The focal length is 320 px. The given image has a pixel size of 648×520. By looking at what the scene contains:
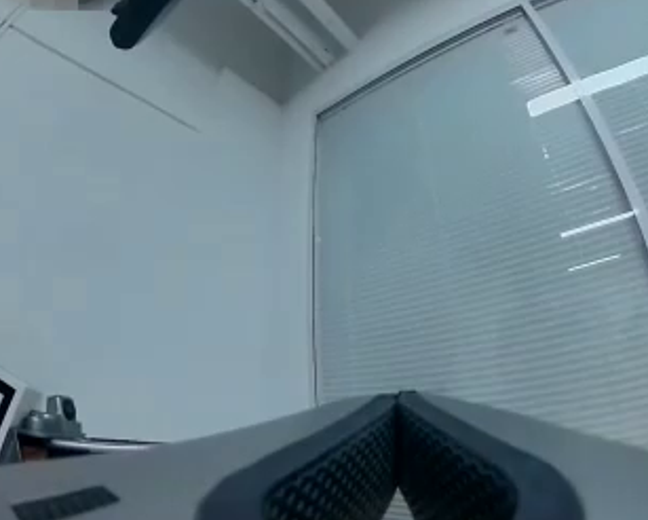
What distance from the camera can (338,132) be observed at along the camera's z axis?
138.9 centimetres

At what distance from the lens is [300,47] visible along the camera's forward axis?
1490 millimetres

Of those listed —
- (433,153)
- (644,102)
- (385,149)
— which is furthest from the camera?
(385,149)

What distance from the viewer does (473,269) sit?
81.9cm

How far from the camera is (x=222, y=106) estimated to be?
4.871 ft

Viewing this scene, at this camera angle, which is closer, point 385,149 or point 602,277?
point 602,277

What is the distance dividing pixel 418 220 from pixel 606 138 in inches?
24.02

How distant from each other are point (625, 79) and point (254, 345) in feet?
5.127

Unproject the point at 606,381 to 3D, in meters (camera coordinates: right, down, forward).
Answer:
(0.610, 0.290, 0.520)

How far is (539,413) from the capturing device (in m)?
0.612

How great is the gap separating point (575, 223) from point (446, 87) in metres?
0.703

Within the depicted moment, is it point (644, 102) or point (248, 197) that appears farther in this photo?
point (248, 197)

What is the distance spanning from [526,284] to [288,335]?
88.1 centimetres

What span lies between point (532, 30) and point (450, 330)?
1.087m

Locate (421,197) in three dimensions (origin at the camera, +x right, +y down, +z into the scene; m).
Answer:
(0.313, -0.204, 0.997)

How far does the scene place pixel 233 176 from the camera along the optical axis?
56.10 inches

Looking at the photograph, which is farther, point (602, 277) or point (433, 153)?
point (433, 153)

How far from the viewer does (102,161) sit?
40.56 inches

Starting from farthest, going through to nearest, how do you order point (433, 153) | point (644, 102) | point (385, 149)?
point (385, 149), point (433, 153), point (644, 102)

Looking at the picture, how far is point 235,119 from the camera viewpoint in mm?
1521

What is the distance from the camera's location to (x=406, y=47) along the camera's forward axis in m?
1.222

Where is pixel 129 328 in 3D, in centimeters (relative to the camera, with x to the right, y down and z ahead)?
(-61.5, 21.7, 97.6)

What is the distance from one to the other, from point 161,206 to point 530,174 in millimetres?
1243
